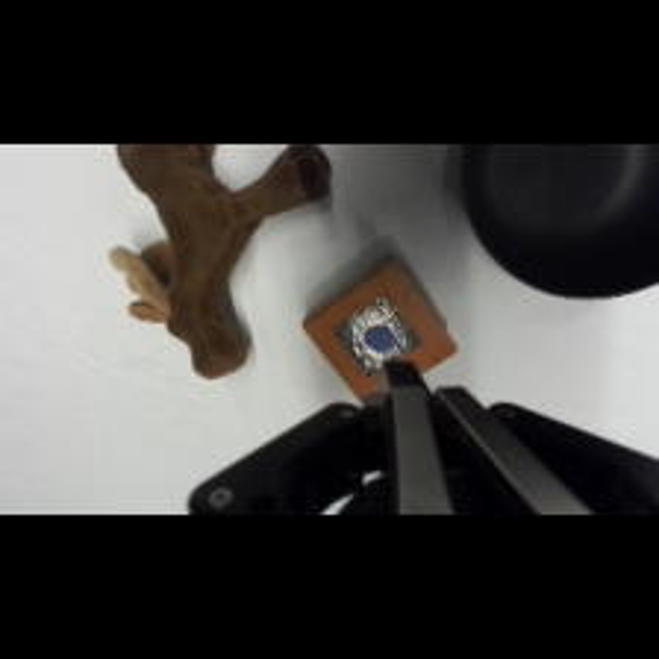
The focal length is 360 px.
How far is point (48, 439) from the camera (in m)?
0.375
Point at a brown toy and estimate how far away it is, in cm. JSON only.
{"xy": [180, 283], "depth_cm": 26.6}
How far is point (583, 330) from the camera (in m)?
0.305
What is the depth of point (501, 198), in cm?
27.7
